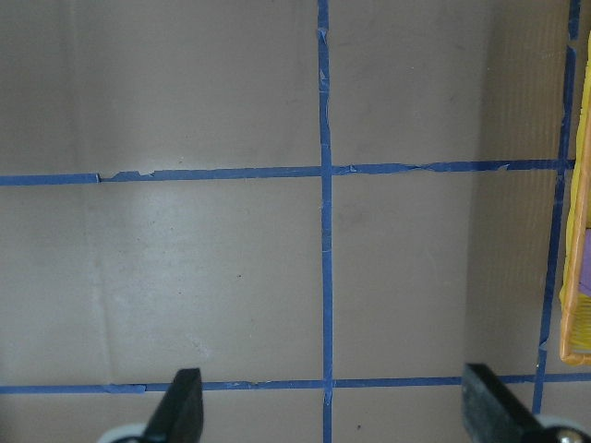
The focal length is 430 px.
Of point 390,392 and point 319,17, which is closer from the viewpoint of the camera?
point 319,17

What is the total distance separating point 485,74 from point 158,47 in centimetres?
31.3

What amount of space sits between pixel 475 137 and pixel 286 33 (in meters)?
0.208

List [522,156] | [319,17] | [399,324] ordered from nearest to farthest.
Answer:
[319,17], [522,156], [399,324]

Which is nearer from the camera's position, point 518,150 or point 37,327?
point 518,150

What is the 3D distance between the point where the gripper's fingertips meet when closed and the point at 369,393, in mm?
353

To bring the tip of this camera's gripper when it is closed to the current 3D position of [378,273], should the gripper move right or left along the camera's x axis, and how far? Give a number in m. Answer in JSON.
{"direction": "right", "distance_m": 0.070}

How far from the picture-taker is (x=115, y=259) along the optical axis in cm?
44.9

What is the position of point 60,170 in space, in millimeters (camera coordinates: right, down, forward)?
(-243, -49, 430)

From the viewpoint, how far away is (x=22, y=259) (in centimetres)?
45.0

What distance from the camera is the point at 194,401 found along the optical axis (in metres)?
0.135

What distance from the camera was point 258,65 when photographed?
1.338 feet

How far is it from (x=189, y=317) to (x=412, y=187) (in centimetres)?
27.2

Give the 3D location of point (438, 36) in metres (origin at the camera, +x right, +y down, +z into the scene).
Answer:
(0.129, -0.172, 0.401)

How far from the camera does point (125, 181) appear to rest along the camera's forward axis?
43.2 centimetres

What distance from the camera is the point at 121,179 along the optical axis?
432 millimetres

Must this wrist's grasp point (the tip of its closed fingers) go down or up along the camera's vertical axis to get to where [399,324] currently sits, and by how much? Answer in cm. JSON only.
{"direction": "down", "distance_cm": 5.4}

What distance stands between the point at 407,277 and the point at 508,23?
264mm

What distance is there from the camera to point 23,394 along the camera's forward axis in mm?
483

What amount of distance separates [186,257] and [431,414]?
0.325 meters

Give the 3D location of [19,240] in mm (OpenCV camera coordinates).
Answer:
(-295, 23, 446)

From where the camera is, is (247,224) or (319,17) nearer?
(319,17)

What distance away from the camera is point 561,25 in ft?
1.308

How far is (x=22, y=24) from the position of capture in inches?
15.84

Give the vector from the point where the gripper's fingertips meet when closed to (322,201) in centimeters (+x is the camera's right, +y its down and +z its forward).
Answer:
(1.1, -7.7, 27.5)

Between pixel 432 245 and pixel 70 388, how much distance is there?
1.413 ft

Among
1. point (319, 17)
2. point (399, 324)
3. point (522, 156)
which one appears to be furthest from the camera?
point (399, 324)
